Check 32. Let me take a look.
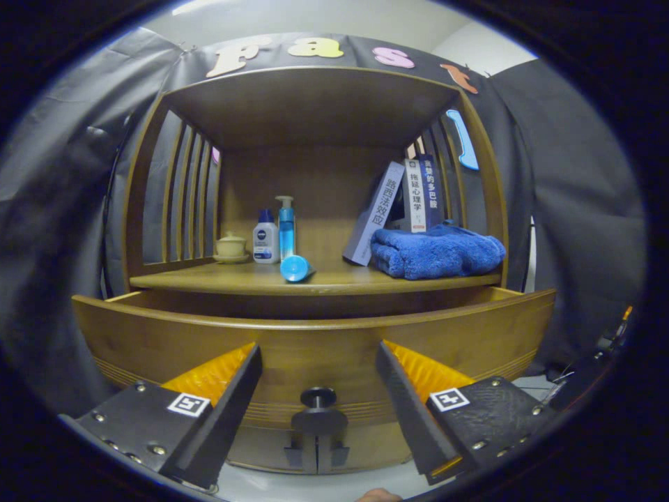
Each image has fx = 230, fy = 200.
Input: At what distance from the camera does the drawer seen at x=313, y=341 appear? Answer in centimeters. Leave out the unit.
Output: 14.1
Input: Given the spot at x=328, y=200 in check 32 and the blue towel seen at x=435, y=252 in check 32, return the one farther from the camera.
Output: spot at x=328, y=200 in check 32
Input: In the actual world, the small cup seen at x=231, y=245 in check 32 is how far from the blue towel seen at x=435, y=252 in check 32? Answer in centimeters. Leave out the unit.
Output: 42.3
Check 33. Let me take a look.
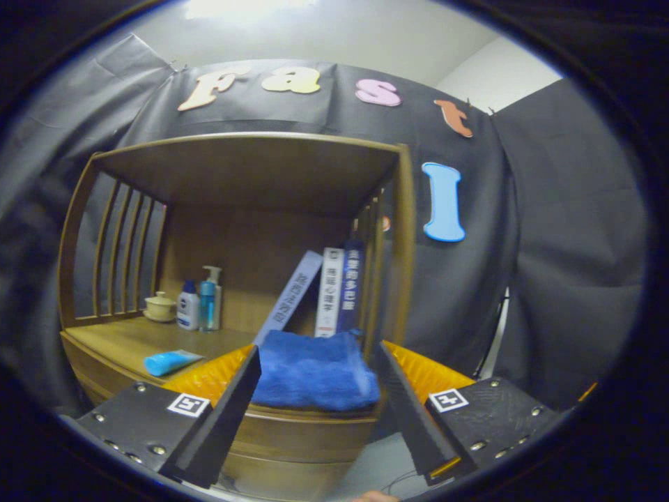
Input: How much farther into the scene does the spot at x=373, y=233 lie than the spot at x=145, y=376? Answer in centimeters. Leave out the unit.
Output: 18.8
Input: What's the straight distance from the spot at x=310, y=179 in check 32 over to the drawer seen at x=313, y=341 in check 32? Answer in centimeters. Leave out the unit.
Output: 54.5
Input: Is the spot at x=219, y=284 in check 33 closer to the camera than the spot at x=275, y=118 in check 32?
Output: Nope
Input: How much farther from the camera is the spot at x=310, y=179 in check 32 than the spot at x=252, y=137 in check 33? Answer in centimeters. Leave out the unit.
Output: 34.2
